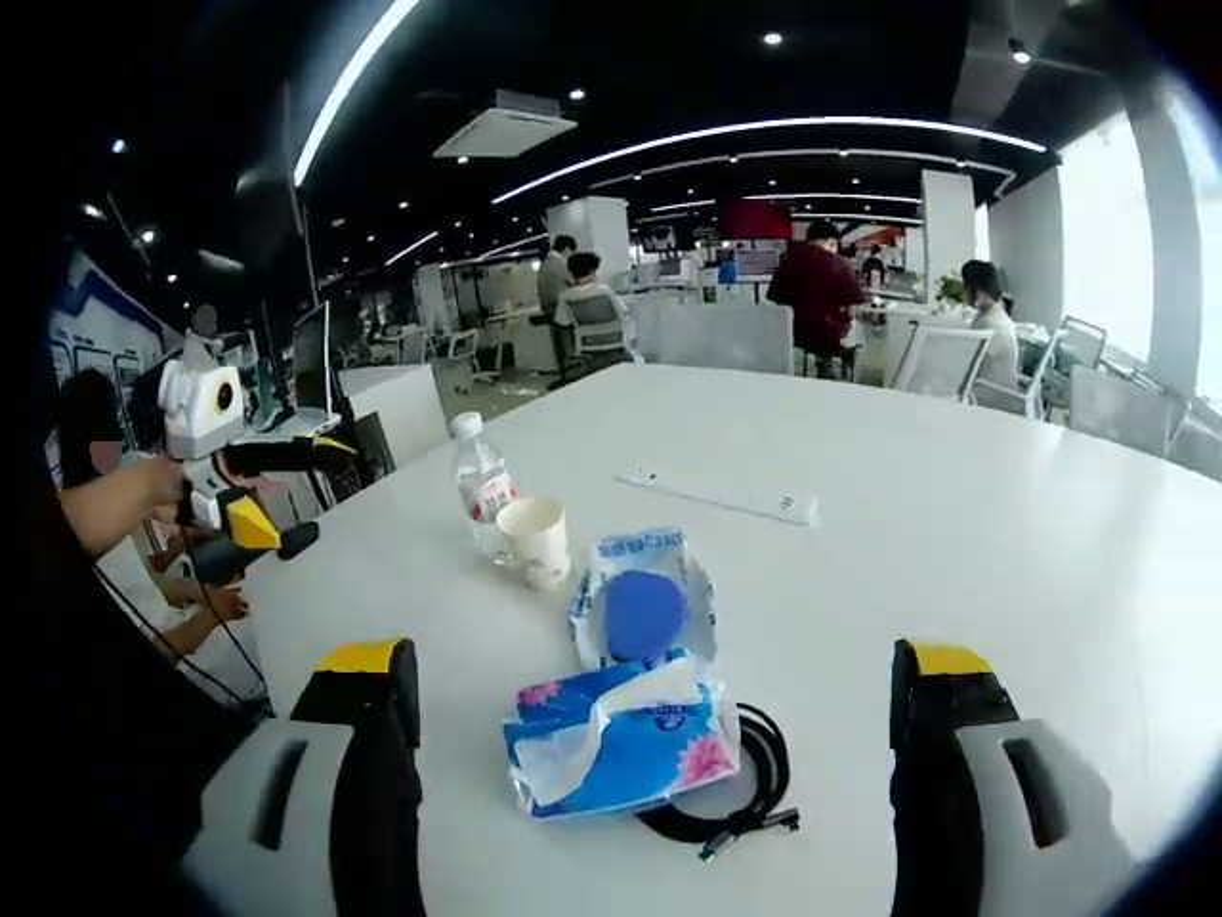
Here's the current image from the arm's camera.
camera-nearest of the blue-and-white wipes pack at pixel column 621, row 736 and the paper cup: The blue-and-white wipes pack.
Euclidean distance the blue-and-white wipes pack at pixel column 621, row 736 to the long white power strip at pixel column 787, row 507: 36.9 centimeters.
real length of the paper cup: 9.7 centimeters.
